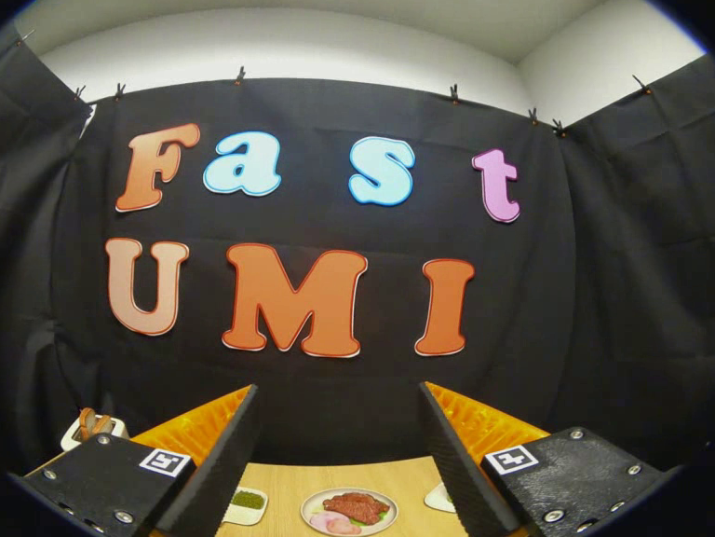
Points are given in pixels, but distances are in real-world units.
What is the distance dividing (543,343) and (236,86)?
1449 mm

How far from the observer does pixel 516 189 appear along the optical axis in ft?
2.942

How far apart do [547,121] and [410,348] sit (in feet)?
4.220

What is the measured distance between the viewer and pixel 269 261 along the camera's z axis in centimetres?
76.4

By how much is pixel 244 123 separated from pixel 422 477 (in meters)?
1.298

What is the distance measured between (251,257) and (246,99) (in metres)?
0.626

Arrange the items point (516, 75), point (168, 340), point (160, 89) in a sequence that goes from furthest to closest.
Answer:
point (516, 75) > point (160, 89) > point (168, 340)

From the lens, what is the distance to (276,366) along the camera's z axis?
0.749 m

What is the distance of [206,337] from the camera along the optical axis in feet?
2.397

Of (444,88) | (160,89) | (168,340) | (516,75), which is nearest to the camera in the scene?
(168,340)

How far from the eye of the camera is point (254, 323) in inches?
29.49

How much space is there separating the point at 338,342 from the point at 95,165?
106.5cm

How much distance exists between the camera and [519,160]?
92.8 centimetres

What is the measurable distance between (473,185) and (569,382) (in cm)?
83.1

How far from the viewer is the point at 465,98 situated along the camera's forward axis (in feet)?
3.335

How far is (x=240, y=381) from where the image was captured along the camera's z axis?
0.735 metres

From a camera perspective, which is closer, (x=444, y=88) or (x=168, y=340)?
(x=168, y=340)

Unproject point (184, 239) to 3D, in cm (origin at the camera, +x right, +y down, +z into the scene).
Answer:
(-47.5, -9.1, 74.3)

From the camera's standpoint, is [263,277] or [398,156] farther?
[398,156]

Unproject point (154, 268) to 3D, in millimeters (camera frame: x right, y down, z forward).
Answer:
(-571, 5, 724)

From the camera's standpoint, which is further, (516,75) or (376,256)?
(516,75)

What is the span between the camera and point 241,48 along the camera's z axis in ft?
3.697

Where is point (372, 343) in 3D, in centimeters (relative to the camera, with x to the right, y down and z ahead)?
(4.2, 22.7, 78.5)
